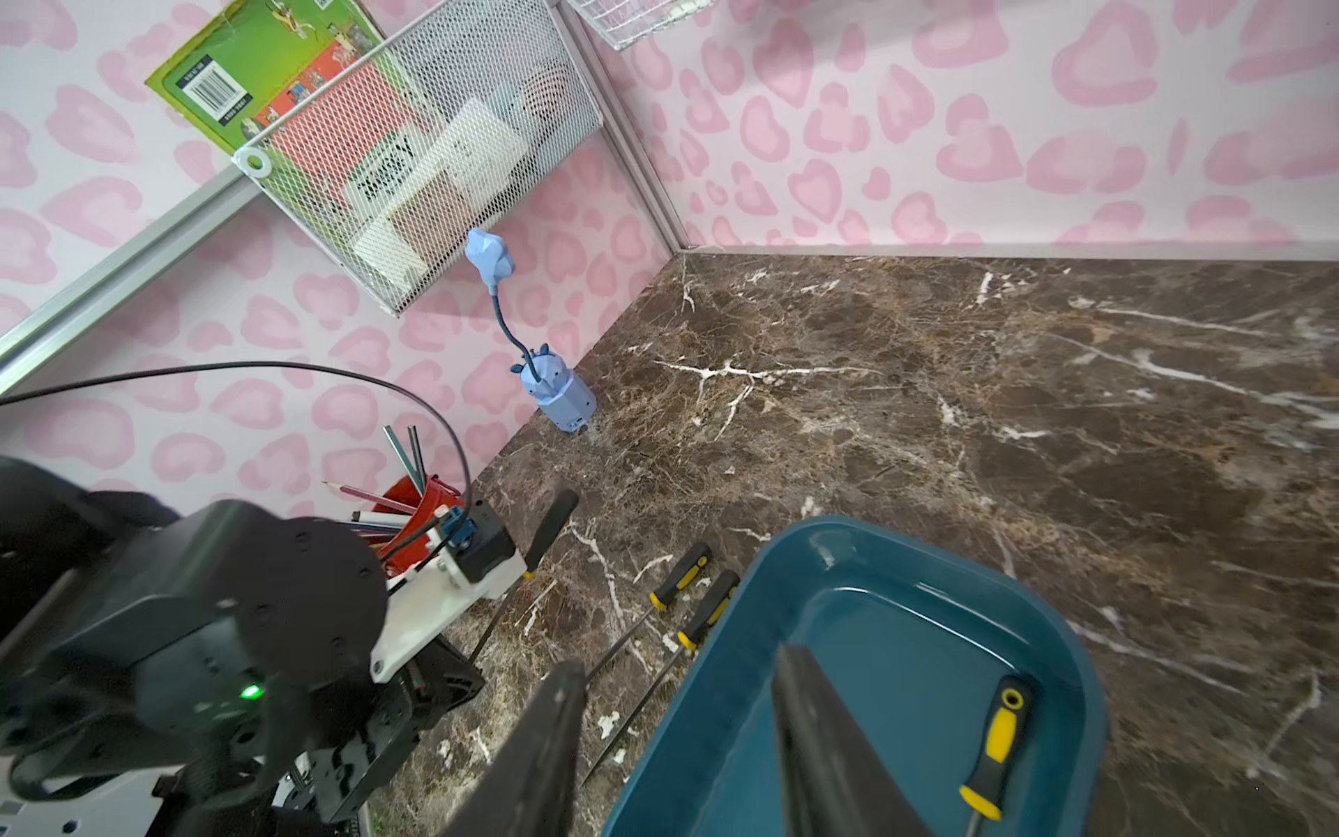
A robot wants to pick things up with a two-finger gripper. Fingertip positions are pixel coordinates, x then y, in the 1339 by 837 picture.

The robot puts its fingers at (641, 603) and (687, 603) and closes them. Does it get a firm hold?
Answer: No

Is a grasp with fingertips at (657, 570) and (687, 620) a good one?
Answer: Yes

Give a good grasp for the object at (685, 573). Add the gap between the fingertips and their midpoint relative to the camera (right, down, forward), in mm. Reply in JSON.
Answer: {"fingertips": [[645, 617], [726, 540]], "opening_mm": 89, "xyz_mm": [18, 123, 389]}

